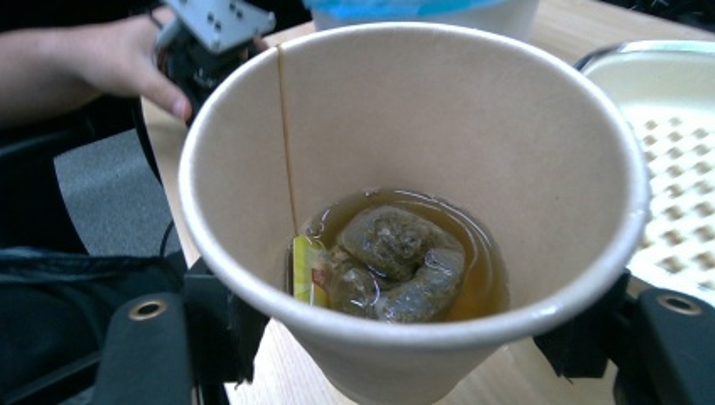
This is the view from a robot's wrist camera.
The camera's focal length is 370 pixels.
At what distance from the camera does the spot at pixel 164,215 appear?
About 112.4cm.
distance from camera to the spot at pixel 491,139?
About 9.4cm.
is the spot at pixel 162,113 further away than 30cm from cam
Yes.
Camera distance of the spot at pixel 76,336?
About 31.7cm.
The spot at pixel 580,108 is how far from the spot at pixel 164,215?
About 123.1cm.
Is the spot at pixel 570,346 more than 14cm from where the picture was taken?
No.
Please tell me the depth of the spot at pixel 580,108 as seen from the camera.
About 7.1cm.
Is distance camera to the spot at pixel 525,178 smaller than 6cm?
No.
